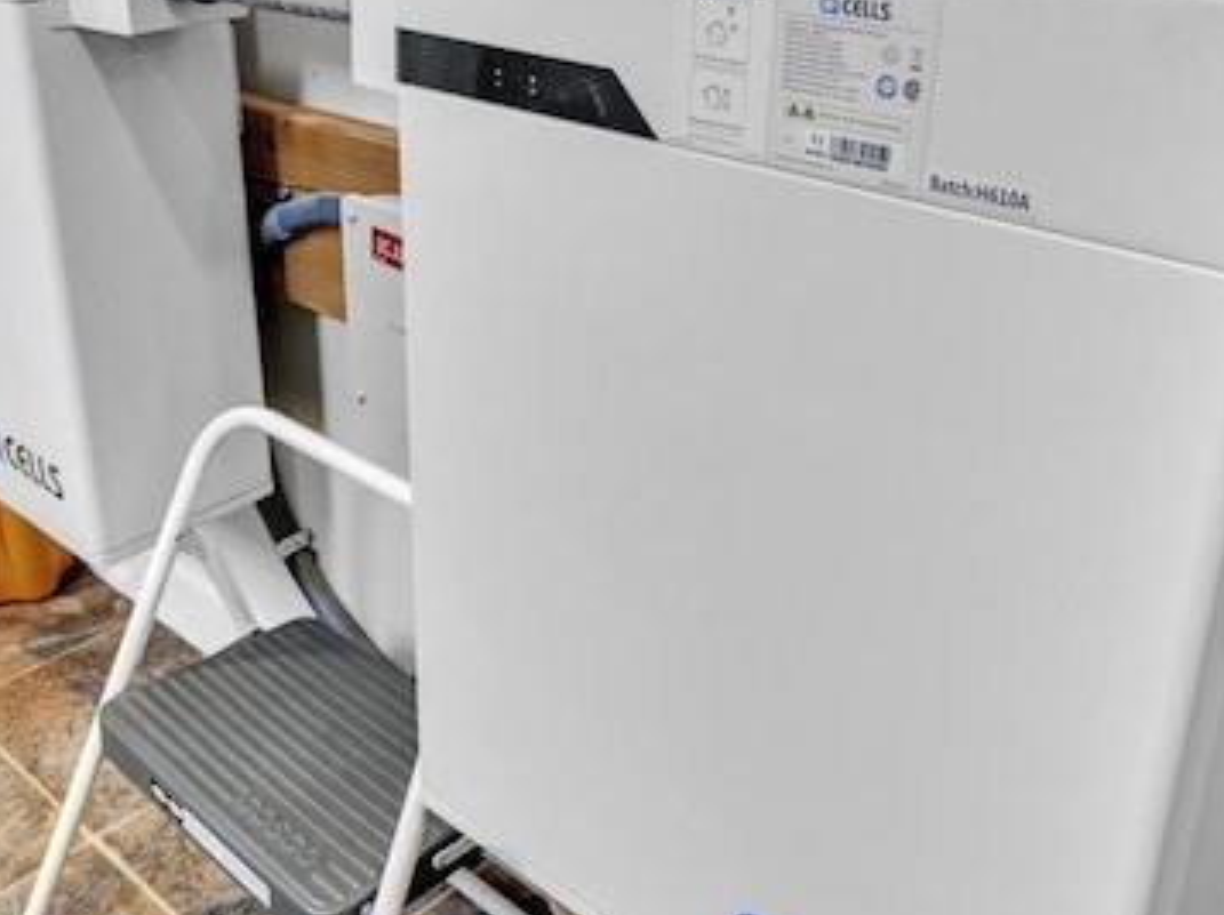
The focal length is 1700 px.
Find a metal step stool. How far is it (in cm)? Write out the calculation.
Pixel: (282, 769)
Edges: (176, 669), (420, 892)
Apparent size = √((420 − 176)² + (892 − 669)²) = 331 px
Physical size ≈ 23.8 cm
Depth = focal length × physical size / apparent size = 1700 × 23.8 / 331 = 122.2 cm
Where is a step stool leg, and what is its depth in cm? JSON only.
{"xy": [97, 735], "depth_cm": 127.4}
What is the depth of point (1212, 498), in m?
0.70
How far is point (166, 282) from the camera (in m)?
1.40
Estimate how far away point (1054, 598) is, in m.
0.75
